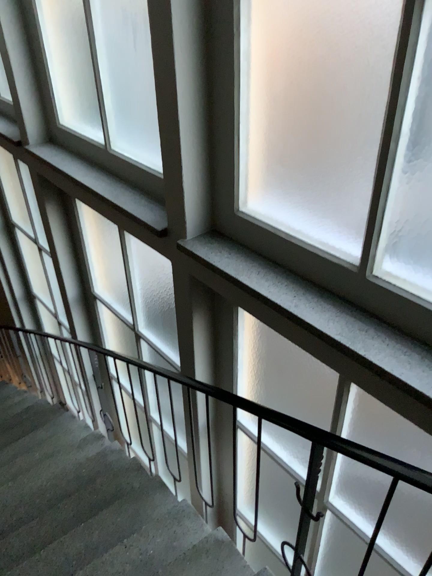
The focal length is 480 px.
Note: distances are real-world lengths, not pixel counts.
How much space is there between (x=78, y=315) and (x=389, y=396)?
2.91m

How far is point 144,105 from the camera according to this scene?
2.27 metres

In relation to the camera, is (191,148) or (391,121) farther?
(191,148)

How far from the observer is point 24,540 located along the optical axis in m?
2.61

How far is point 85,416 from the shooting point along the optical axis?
3959 mm

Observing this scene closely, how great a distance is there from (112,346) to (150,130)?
1.90 meters

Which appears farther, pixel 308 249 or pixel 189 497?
pixel 189 497

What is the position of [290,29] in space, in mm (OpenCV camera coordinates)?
(227, -763, 1444)

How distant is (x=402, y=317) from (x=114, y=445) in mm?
2594

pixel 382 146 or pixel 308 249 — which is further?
pixel 308 249

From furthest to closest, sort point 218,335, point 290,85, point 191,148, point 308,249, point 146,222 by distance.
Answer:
point 218,335 → point 146,222 → point 191,148 → point 308,249 → point 290,85

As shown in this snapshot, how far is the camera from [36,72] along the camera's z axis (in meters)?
2.93

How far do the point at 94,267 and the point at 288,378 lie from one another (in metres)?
2.02

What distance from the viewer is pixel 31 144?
10.4ft

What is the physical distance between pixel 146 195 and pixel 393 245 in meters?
1.35

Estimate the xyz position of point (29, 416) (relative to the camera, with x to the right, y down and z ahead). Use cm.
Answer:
(-170, 123, 436)

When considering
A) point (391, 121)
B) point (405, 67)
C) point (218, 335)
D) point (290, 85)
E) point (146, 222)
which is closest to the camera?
point (405, 67)

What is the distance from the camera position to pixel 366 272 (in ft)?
5.09

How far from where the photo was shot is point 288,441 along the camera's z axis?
2438mm

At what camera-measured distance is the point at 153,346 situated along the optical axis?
3.15m

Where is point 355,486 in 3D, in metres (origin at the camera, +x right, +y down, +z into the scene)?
(0.62, 0.90, 2.10)

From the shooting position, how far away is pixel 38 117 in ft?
10.1

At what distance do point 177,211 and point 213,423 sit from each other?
1.37m
